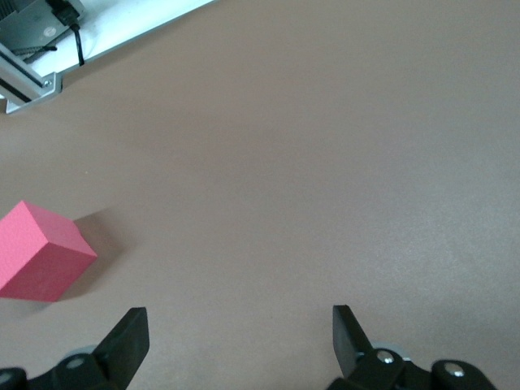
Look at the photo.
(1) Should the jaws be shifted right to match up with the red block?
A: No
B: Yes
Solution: A
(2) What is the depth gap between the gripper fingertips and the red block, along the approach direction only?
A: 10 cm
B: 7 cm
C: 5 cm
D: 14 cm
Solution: A
